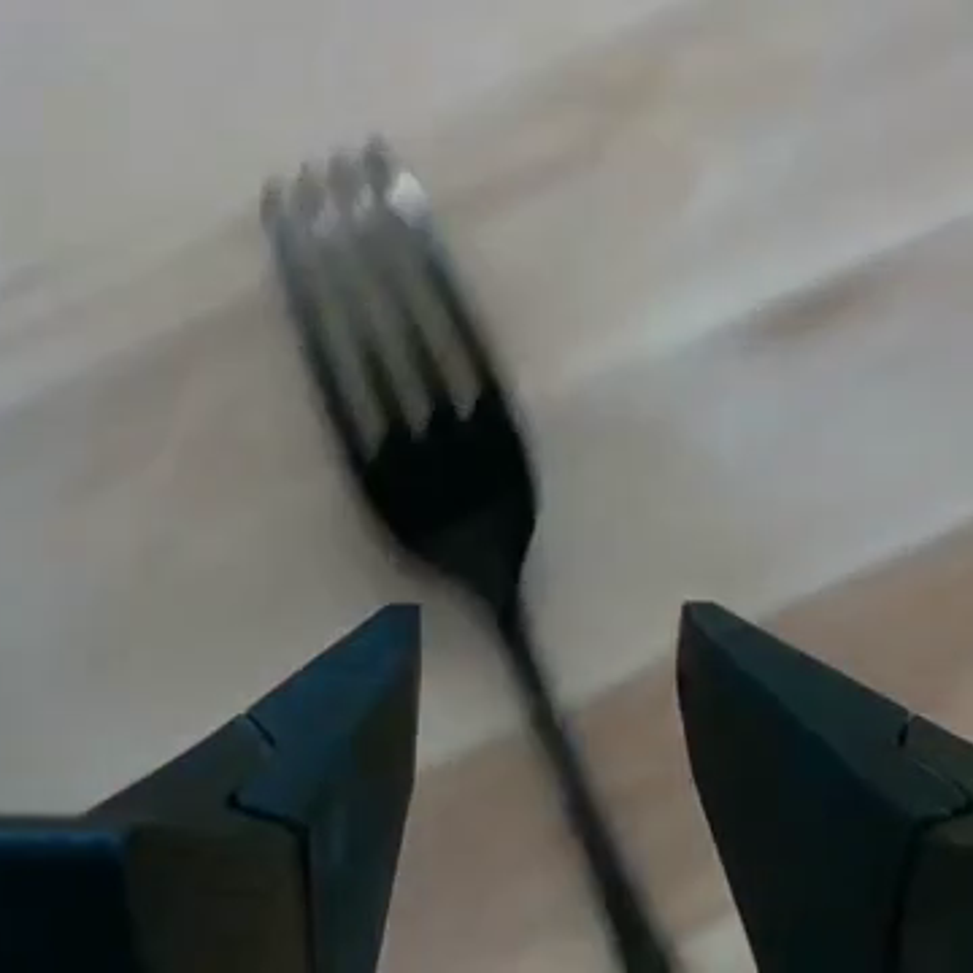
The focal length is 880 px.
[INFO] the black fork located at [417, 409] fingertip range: 3.9 cm
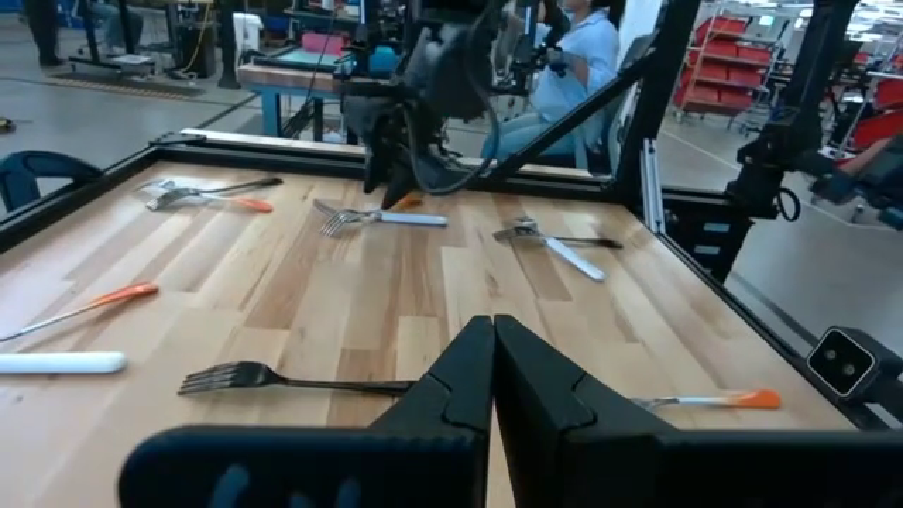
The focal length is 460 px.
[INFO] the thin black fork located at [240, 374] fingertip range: 26.6 cm
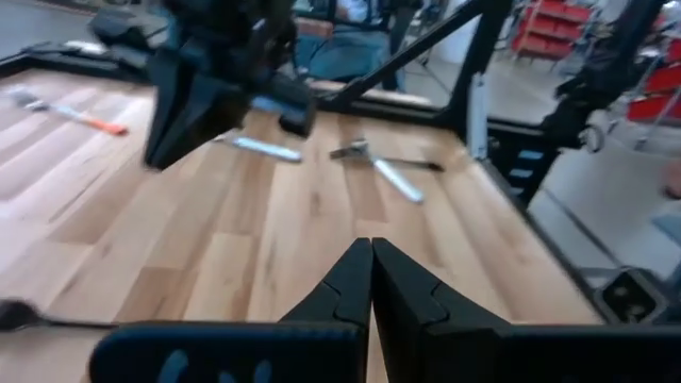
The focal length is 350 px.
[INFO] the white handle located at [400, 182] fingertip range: 34.9 cm
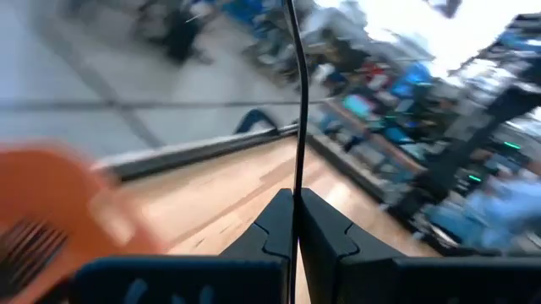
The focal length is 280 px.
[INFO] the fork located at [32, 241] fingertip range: 22.5 cm
